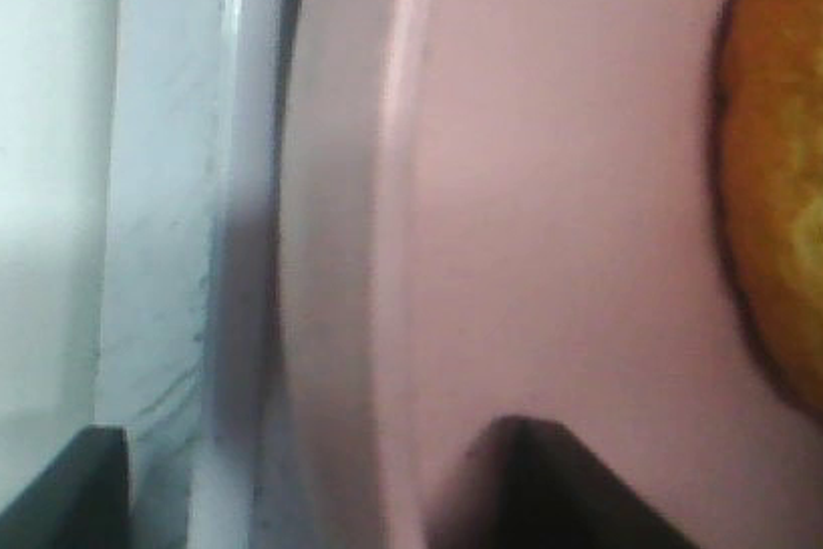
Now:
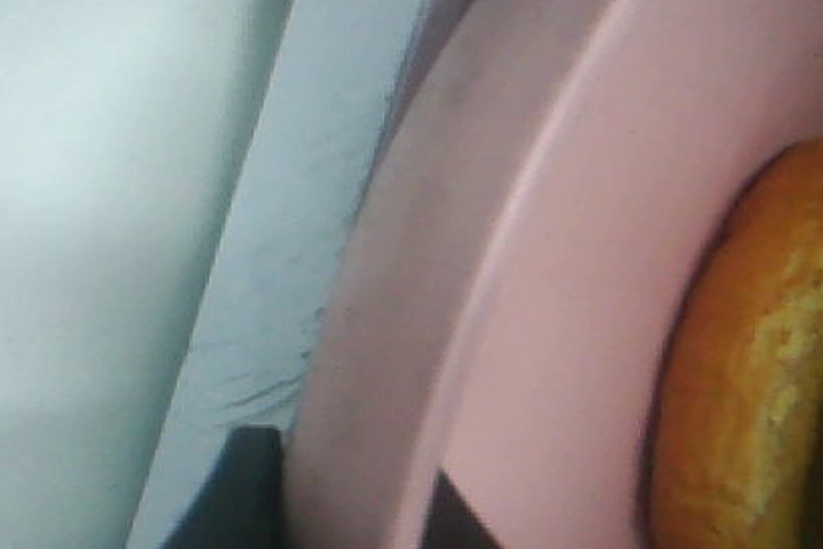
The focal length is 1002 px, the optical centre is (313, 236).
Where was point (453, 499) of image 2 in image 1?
on the gripper
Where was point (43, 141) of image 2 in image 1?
out of view
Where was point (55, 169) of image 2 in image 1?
out of view
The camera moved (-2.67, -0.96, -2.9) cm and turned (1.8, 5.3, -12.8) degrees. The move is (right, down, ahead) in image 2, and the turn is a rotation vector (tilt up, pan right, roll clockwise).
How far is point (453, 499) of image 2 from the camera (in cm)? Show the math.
Match in image 1: it moves with the camera, so can't triangulate
Estimated depth ~ 9.9 cm
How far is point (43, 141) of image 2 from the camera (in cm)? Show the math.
Match in image 1: out of view, so can't triangulate
Estimated depth ~ 15.4 cm
